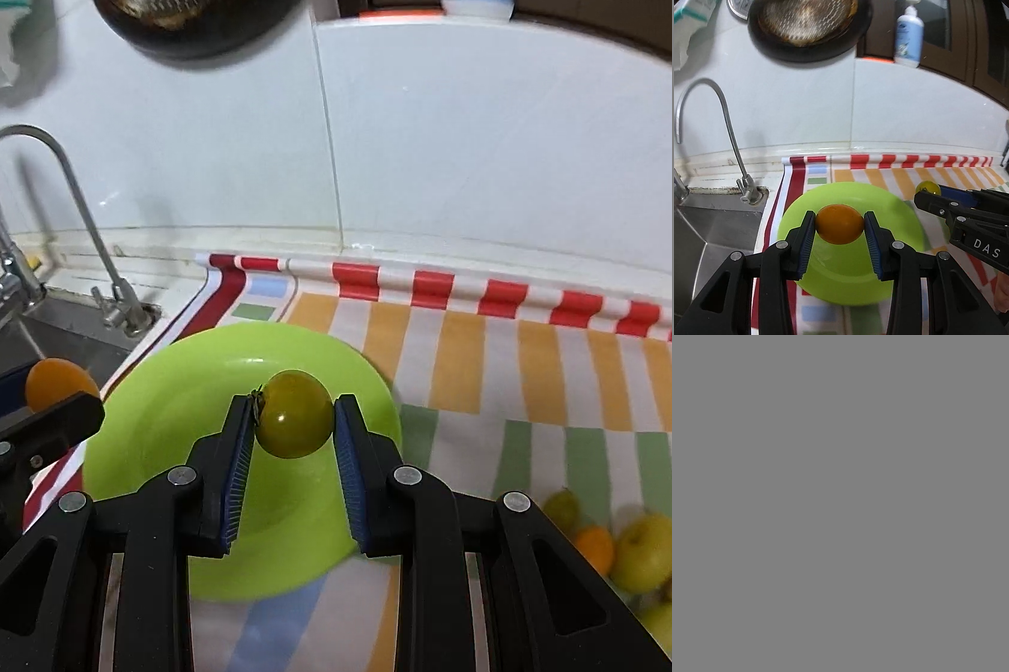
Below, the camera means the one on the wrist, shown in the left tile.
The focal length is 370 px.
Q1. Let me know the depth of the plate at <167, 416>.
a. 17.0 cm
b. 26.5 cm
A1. b

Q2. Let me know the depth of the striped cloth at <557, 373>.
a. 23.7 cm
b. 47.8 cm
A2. a

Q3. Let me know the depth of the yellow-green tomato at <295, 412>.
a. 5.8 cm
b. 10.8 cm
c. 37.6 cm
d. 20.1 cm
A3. b

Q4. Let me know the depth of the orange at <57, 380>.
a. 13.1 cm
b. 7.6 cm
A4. a

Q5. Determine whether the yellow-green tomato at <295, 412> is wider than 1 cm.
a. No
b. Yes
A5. b

